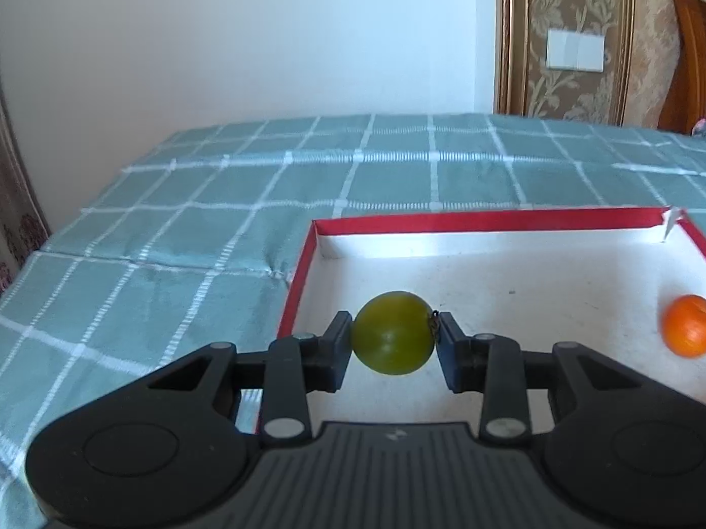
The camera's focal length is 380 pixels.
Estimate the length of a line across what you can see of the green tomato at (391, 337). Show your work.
Real size ≈ 3.2 cm
Opposite edges: (388, 292), (395, 374)
Size in pixels = sqrt((395 - 388)^2 + (374 - 292)^2) = 82 px
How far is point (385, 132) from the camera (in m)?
0.519
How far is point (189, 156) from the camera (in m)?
0.488
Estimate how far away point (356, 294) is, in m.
0.256
